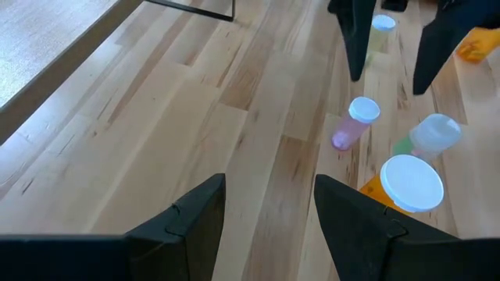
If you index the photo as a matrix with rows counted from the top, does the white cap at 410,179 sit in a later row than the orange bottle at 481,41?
yes
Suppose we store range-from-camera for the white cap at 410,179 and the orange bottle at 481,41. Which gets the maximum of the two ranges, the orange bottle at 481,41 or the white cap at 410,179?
the orange bottle
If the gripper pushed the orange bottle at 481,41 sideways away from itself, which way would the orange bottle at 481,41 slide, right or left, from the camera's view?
right
